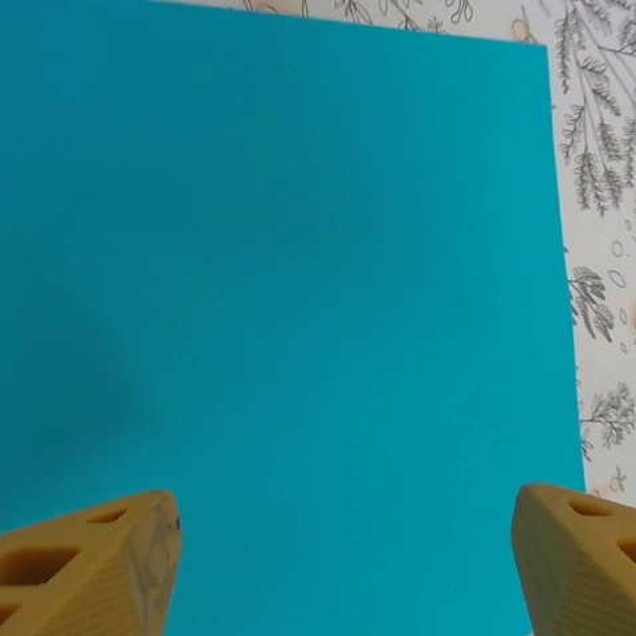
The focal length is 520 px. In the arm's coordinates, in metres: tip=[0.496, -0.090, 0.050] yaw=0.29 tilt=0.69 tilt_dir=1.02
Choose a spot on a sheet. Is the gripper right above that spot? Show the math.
Sheet: pixel (261, 265)
Spot straight below the gripper: (266, 465)
Gap right in the image: about -0.002 m
Gap up in the image: about 0.047 m
Image right, in the arm's axes = (cos(yaw), sin(yaw)) = (cos(0.29), sin(0.29)) = (0.958, 0.286)
Image up, in the arm's axes = (-sin(yaw), cos(yaw)) = (-0.286, 0.958)
Move = gap right * image right + gap up * image up = -0.002 * (0.958, 0.286) + 0.047 * (-0.286, 0.958) = (-0.015, 0.044) m
New position = tip + move = (0.496, -0.090) + (-0.015, 0.044) = (0.481, -0.046) m
Distance to move = sqrt((-0.015)^2 + 0.044^2) = 0.046 m
Lined up (within 0.02 m)? 0.046 >= 0.02, so no
